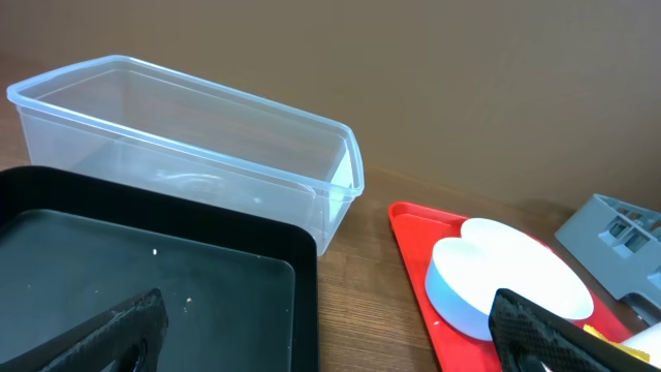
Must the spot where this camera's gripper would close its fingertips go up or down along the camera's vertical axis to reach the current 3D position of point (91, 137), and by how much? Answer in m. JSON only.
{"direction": "up", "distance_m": 0.075}

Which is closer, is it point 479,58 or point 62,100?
point 62,100

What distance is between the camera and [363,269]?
37.6 centimetres

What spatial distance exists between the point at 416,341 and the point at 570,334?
0.278 metres

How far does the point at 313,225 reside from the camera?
338 millimetres

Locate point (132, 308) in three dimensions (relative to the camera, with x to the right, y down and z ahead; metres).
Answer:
(-0.048, 0.029, 0.080)

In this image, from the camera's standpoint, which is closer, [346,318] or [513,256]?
[346,318]

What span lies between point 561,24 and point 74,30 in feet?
2.463

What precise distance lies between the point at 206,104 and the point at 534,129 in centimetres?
56.1

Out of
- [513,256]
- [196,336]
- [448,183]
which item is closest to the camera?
[196,336]

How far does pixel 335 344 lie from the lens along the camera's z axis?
28.5 cm

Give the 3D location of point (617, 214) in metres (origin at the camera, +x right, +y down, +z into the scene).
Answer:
(0.464, 0.044, 0.538)

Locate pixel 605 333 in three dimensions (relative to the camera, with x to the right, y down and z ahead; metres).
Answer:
(0.348, 0.185, 0.421)

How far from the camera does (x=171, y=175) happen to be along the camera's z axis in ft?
0.968

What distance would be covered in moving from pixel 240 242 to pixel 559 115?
1.948ft

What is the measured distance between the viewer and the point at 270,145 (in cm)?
46.0

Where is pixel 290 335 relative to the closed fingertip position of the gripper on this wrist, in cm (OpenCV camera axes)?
(-3.3, 8.8, 17.9)

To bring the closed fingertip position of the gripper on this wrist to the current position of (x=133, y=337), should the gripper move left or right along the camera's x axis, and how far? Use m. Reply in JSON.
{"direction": "left", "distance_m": 0.046}

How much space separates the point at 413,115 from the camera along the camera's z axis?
0.588m

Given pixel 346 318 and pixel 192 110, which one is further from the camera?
pixel 192 110

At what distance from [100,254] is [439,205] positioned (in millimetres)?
488

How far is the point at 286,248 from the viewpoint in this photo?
33.4 cm

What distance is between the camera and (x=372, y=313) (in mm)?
328

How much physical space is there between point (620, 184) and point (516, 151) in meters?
0.251

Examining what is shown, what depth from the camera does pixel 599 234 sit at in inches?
21.87

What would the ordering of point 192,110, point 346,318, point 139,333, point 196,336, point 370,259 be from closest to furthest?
point 139,333, point 196,336, point 346,318, point 370,259, point 192,110

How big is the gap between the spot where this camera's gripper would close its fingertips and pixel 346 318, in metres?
0.234
